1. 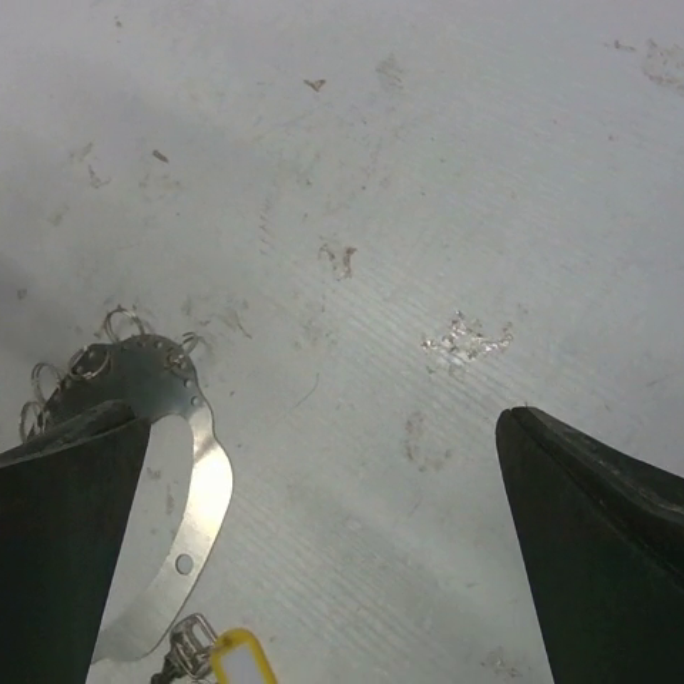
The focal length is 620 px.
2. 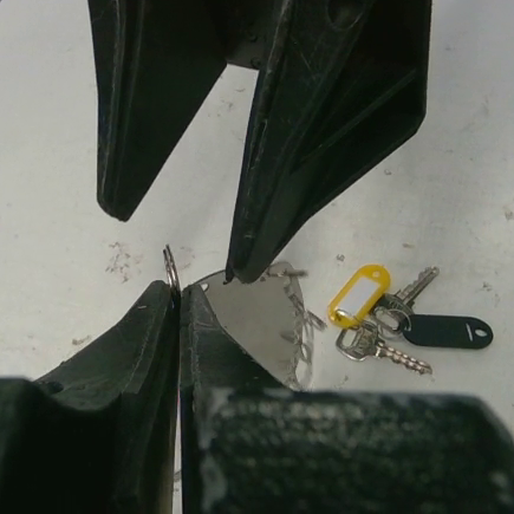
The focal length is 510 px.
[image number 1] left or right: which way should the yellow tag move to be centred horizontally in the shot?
right
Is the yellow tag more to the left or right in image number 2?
right
